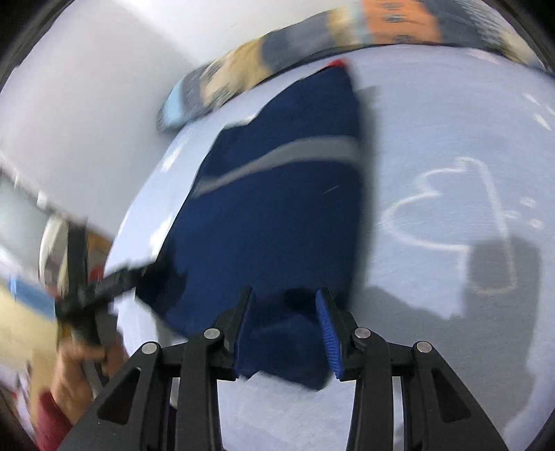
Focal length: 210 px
**Question:** Compared with the spot at (419,147), is the spot at (306,339) closer to the camera?
**Answer:** yes

**Question:** In terms of depth, which comes first from the camera: the spot at (261,392) or the spot at (442,293)?
**Answer:** the spot at (442,293)

**Question:** farther from camera: the spot at (382,228) than the spot at (409,324)?
**Answer:** yes

**Question:** Tell me the distance between the camera and the spot at (449,151). In cm, please.
**Answer:** 14.8 centimetres

**Question:** What distance separates the spot at (409,324) from the spot at (419,147), in cm?
**Answer:** 16.7 centimetres

